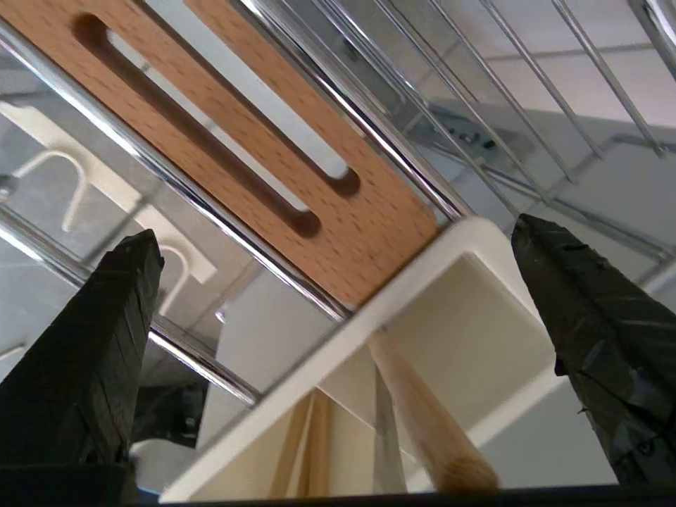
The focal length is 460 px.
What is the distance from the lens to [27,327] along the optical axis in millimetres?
766

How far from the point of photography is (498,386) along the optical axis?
20.3cm

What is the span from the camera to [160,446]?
1.955 ft

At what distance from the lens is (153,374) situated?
0.793 meters

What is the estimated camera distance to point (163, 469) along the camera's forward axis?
23.69 inches

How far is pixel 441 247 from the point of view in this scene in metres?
0.173

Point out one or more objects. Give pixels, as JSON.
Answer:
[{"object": "slotted wooden strip", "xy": [246, 148]}]
